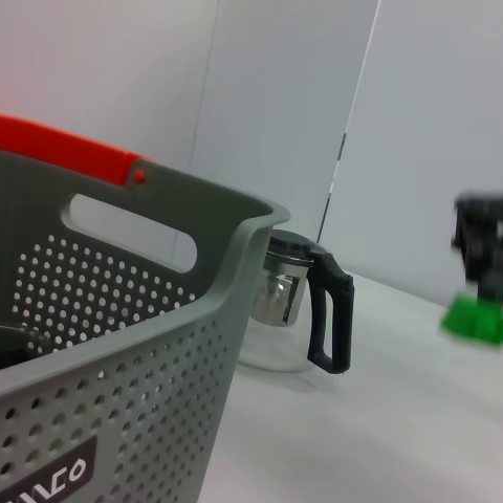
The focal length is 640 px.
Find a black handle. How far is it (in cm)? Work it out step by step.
Position in the image: (327, 277)
Edge pixels: (331, 255), (331, 373)
Apparent size = 373 - 255 = 118 px
Actual size ≈ 10.8 cm
Depth = focal length · actual size / apparent size = 640 · 10.8 / 118 = 58.6 cm
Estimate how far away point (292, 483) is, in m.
0.44
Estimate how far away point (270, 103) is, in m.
0.78
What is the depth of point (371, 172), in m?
0.97
